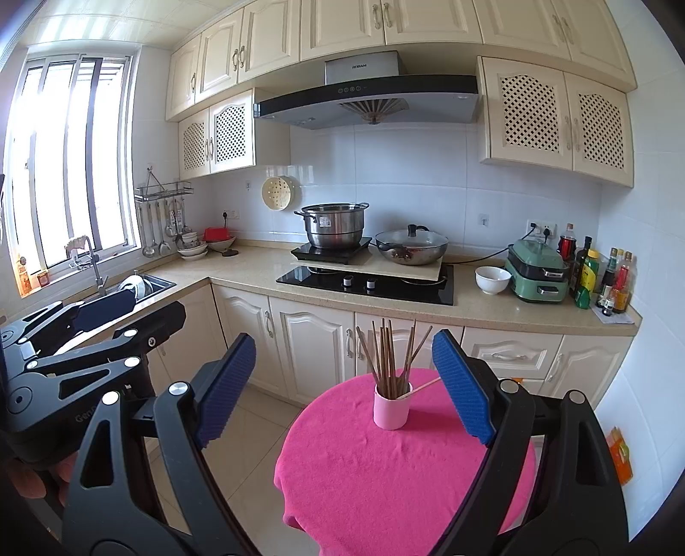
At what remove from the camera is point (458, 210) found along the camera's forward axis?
121.2cm

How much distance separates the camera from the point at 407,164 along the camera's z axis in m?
1.24

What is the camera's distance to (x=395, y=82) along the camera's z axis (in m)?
0.71

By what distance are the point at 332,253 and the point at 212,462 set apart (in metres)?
1.23

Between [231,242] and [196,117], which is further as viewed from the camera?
[231,242]

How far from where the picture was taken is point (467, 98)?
681mm

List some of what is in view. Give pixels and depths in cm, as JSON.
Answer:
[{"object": "pink cup", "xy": [391, 409], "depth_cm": 47.6}, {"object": "hob", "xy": [366, 282], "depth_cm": 108.4}, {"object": "pink cloth", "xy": [403, 471], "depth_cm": 39.0}, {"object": "sink", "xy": [137, 287], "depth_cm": 100.4}]

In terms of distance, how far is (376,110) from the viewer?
997mm

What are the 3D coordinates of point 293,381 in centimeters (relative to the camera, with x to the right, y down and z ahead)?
(-26.4, 60.8, 124.9)

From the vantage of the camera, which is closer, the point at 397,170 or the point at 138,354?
the point at 138,354

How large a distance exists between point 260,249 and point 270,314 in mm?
648

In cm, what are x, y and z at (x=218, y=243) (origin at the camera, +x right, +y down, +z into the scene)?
(-84.6, -13.7, 163.5)

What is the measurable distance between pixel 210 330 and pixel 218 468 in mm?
757

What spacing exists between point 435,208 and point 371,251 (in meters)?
0.40

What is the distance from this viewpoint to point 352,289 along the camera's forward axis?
3.432 feet

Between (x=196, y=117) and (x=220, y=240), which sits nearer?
(x=196, y=117)

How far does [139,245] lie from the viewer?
4.200 feet

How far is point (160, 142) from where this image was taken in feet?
4.21
